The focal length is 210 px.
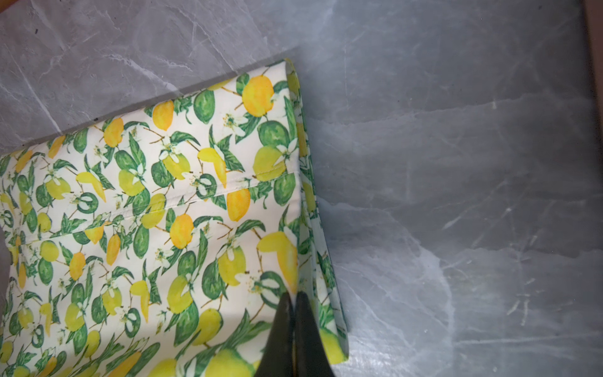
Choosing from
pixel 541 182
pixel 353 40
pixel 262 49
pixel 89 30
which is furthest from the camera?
pixel 89 30

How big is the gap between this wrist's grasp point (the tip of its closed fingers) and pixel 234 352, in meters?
0.05

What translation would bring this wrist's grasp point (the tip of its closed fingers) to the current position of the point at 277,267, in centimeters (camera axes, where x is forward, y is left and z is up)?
(2.4, 0.9, 0.6)

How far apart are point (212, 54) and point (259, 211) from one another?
13.9 centimetres

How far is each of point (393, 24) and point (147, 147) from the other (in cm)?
19.4

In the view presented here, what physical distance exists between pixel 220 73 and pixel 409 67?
5.66 inches

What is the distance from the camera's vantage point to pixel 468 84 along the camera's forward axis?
12.5cm

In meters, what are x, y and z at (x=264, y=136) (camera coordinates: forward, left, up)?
(0.134, 0.019, 0.027)

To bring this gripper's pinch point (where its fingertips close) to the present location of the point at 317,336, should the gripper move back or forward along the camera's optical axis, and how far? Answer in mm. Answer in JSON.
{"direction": "back", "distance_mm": 26}

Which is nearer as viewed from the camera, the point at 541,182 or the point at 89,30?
the point at 541,182

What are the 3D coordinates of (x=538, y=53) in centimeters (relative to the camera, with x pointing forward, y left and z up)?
(11.6, -13.4, 6.6)

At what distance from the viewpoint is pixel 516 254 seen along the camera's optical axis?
115 mm

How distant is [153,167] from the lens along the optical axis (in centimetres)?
16.6

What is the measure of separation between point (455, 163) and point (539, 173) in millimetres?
38

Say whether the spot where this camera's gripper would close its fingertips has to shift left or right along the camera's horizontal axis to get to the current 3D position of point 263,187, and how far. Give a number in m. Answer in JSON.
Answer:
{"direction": "left", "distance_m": 0.019}

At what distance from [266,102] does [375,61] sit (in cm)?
7.8

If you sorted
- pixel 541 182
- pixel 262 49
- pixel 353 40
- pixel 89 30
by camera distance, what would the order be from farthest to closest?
pixel 89 30, pixel 262 49, pixel 353 40, pixel 541 182

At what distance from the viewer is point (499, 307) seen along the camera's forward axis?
11.7 cm

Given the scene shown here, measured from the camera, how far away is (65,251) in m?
0.21

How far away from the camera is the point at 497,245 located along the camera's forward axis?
118mm

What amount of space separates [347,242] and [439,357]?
0.08 metres

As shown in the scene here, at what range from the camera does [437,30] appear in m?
0.13

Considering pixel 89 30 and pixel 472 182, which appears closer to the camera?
pixel 472 182

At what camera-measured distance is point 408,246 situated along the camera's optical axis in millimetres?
131

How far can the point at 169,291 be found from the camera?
0.521 feet

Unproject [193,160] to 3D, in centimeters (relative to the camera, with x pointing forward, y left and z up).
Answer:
(15.4, 7.3, 1.5)

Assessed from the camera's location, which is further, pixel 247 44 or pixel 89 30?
pixel 89 30
